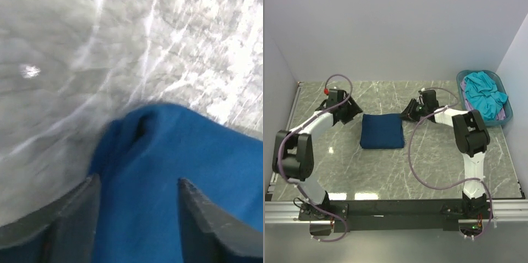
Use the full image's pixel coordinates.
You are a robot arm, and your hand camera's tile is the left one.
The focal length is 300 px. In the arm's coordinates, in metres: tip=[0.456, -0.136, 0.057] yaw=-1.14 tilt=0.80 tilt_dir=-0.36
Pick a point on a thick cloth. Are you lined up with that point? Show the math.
Thick cloth: pixel (158, 162)
Where the gripper would land, going straight down: (100, 158)
Gap right in the picture ≈ 0.039 m
Gap up in the picture ≈ -0.009 m
Picture right, in the arm's axes = (cos(yaw), sin(yaw)) = (cos(-1.14), sin(-1.14)) = (0.418, -0.909)
Picture up, in the arm's axes = (-sin(yaw), cos(yaw)) = (0.909, 0.418)
Move = gap right * picture right + gap up * picture up = 0.039 * (0.418, -0.909) + (-0.009) * (0.909, 0.418) = (0.008, -0.039) m
New position = tip + move = (0.456, -0.136) + (0.008, -0.039) = (0.464, -0.175) m
Length of the move = sqrt(0.008^2 + (-0.039)^2) = 0.040 m
Lined up (within 0.02 m)? 0.040 >= 0.02, so no
